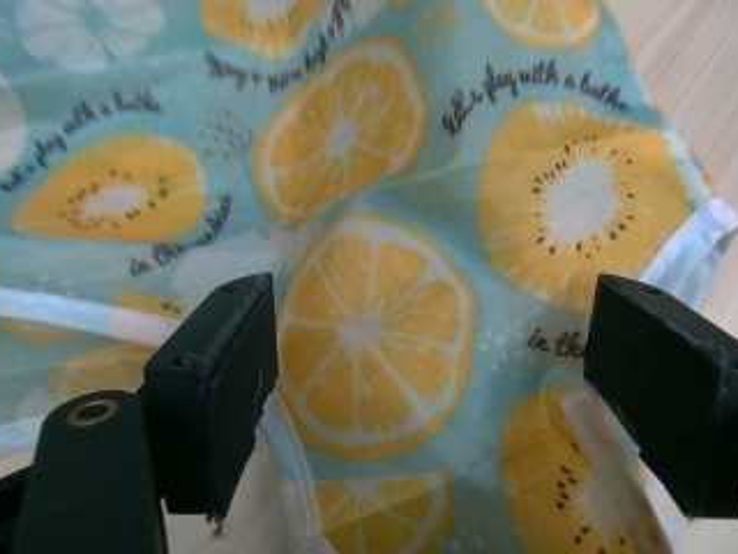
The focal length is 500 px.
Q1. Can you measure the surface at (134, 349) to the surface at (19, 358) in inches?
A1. 1.0 in

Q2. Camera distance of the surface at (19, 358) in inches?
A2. 4.8 in

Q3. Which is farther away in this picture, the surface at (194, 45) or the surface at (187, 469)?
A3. The surface at (194, 45)

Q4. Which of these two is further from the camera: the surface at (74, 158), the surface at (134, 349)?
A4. The surface at (74, 158)

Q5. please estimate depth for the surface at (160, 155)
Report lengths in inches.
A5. 6.1 in

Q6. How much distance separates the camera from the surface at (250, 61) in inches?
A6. 6.5 in

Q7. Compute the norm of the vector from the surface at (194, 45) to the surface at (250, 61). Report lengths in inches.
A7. 0.8 in

